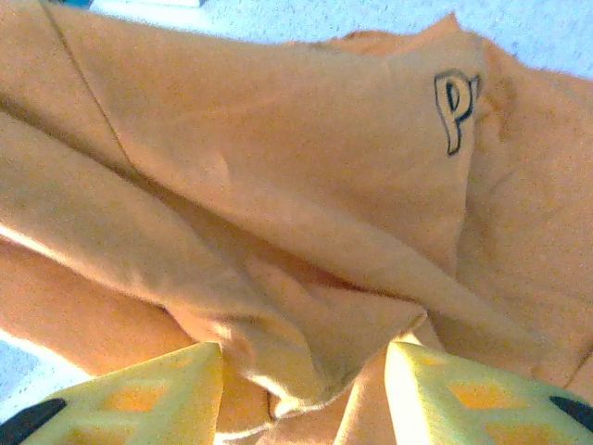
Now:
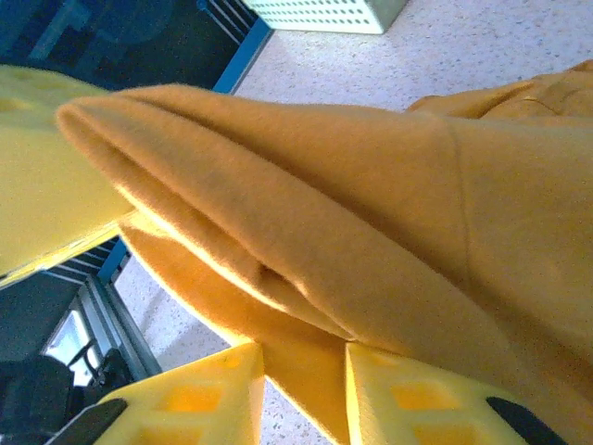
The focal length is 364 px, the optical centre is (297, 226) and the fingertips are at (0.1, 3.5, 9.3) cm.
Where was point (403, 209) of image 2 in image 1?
[25, 95]
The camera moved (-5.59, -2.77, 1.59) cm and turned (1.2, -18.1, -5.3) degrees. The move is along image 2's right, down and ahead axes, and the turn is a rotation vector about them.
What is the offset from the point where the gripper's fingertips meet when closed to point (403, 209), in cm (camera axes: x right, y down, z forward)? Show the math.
Match in image 1: (25, 95)
Lens distortion: small
Corrected for the turn = (25, 95) rotated by (-1.2, 18.1, 5.3) degrees = (185, 107)
Shift in x = 185 − 403 = -218 px
Pixels from centre = 185 − 297 = -112 px
Depth = (focal length × move right − pixels from centre × move ahead) ÷ shift = (364 × (-5.59) − (-112) × 1.59) ÷ (-218) = (-2034.76 − (-178.08)) ÷ (-218) = -1856.68 ÷ (-218) = 8.5 cm
Right of the camera = (x − centre x) × depth ÷ focal length = (403 − 297) × 8.5 ÷ 364 = 2.5 cm
Down from the camera = (y − centre y) × depth ÷ focal length = (209 − 226) × 8.5 ÷ 364 = -0.4 cm
From the fingertips = (right, down, depth) − fingertips = (2.5, -0.4, 8.5) − (0.1, 3.5, 9.3) = (2.4, -3.9, -0.8) cm
Would closing now pinch that exact spot? no
